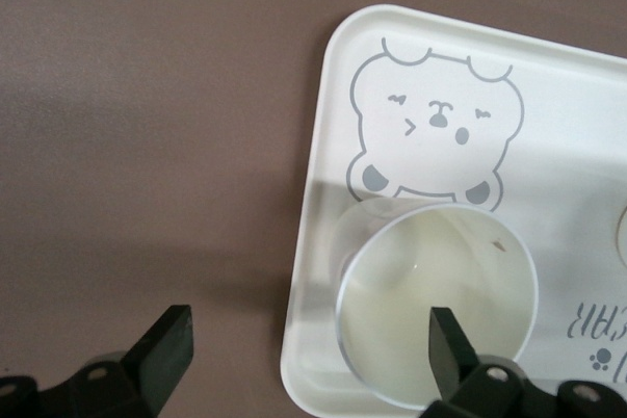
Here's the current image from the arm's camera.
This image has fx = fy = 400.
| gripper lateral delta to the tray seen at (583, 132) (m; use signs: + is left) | -0.16 |
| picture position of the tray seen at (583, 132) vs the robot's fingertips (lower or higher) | higher |
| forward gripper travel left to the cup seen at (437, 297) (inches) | 2 |
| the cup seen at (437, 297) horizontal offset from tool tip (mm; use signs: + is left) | -64 |
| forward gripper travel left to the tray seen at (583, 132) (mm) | 85 |
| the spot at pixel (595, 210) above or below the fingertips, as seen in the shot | above |
